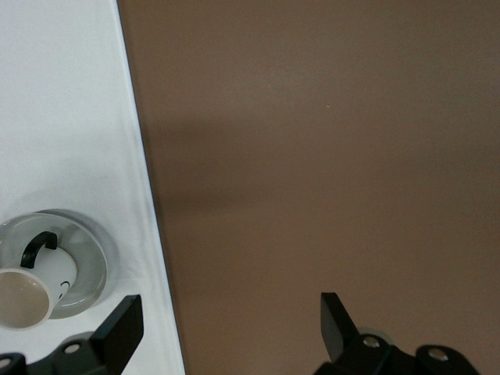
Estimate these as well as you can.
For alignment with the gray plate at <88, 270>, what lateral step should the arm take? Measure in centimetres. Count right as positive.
-25.5
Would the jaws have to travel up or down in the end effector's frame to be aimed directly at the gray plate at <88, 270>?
down
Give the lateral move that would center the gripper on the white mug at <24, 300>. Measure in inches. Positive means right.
-12.3
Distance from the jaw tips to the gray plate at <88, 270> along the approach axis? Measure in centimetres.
32.1
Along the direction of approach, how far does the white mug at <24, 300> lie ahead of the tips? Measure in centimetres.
25.6
